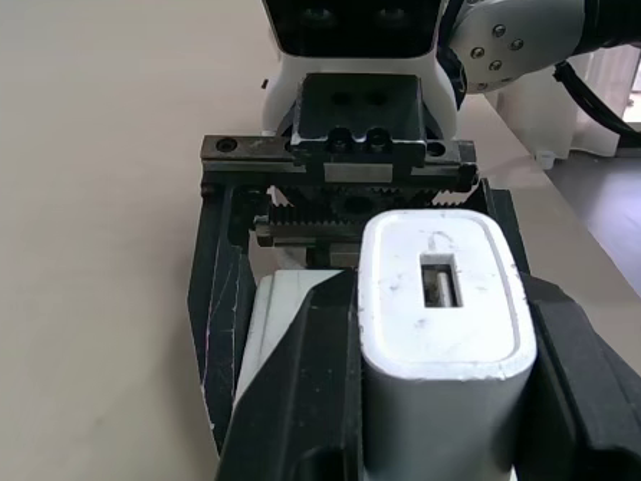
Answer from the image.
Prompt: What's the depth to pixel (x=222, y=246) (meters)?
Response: The z-distance from the camera to pixel (x=222, y=246) is 0.155 meters.

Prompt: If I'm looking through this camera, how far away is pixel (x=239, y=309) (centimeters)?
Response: Looking through the camera, pixel (x=239, y=309) is about 14.5 centimeters away.

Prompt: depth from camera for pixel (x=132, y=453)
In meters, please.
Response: The distance between the lens and pixel (x=132, y=453) is 0.165 meters.

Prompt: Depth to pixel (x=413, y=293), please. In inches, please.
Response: Pixel (x=413, y=293) is at a depth of 3.1 inches.

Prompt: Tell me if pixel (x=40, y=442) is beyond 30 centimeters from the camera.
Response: No

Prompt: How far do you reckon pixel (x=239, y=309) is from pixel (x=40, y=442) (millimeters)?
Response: Pixel (x=239, y=309) and pixel (x=40, y=442) are 78 millimeters apart.

